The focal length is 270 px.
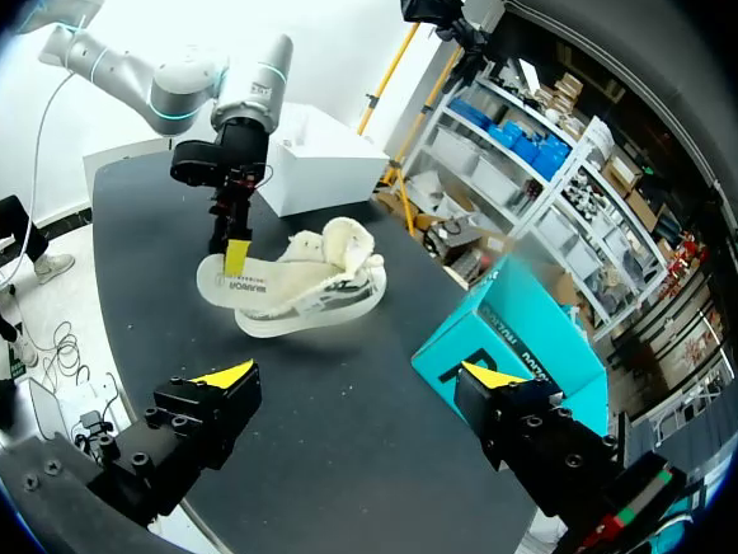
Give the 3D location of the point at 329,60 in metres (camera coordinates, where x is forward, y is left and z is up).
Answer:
(1.337, 0.249, 1.433)

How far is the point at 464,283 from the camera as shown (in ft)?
5.357

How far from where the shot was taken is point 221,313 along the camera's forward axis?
338mm

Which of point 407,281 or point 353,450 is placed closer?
point 353,450

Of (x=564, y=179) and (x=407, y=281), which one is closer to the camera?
(x=407, y=281)

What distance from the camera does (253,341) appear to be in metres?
0.335

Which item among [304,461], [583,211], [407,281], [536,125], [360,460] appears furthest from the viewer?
[536,125]

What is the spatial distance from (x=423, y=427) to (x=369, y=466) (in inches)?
4.27

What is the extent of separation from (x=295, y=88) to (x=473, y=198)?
5.773 feet

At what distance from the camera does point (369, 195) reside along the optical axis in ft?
2.316

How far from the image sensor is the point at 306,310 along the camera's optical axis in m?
0.333

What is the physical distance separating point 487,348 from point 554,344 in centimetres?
33.1

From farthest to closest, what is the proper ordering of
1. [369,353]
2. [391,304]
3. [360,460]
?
[391,304]
[369,353]
[360,460]

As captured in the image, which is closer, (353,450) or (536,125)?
(353,450)

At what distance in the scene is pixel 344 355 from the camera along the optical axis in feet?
1.263

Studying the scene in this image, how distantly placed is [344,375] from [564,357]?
51.1 cm

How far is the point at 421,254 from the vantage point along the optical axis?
658mm

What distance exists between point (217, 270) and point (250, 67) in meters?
0.268

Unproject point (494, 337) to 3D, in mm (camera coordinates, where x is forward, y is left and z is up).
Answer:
(313, -162, -78)

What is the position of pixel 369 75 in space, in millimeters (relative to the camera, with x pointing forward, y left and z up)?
(1606, -12, 1512)

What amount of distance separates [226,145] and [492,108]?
3.109 metres

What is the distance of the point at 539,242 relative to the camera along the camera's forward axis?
72.42 inches

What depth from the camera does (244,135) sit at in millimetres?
259
